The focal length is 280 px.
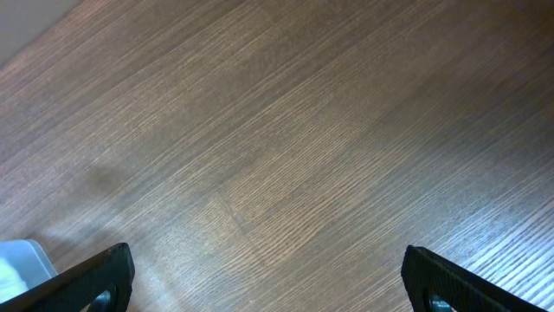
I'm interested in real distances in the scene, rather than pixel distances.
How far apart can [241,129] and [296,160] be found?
0.070m

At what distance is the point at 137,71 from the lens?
32.8 centimetres

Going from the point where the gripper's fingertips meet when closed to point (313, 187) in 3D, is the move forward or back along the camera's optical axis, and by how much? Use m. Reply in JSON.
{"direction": "forward", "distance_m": 0.206}

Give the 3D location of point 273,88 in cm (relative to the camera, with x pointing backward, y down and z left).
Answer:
(-31.6, -7.4, 0.2)

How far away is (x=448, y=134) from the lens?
0.298m

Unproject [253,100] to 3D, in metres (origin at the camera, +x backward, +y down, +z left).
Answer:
(-0.316, -0.062, 0.024)

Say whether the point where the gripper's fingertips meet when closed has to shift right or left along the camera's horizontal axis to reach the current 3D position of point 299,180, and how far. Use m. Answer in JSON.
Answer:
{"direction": "right", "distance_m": 0.028}

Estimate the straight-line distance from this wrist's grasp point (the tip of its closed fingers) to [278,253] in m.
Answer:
0.212

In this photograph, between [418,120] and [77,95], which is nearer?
[418,120]

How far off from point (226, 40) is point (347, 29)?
14.0cm

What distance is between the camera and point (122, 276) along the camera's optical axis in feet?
0.286

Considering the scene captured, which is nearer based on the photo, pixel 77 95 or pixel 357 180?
pixel 357 180

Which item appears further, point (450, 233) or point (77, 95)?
point (77, 95)

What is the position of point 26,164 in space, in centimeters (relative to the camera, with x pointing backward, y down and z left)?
(-32.3, 1.1, 28.9)

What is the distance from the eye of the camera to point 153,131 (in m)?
0.319

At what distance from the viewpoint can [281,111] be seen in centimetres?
31.2

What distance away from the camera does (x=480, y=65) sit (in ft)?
0.999

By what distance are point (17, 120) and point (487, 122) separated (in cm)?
53.4

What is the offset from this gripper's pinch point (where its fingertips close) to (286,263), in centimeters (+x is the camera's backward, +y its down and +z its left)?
(-19.9, 7.8, -1.2)

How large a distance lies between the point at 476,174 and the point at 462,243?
7.3 cm

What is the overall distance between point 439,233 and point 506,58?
0.672 feet

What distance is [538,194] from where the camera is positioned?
0.286 m

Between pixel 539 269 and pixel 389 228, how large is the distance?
0.491 feet

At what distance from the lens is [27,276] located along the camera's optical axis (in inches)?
11.08

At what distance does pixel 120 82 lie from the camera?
0.328 metres
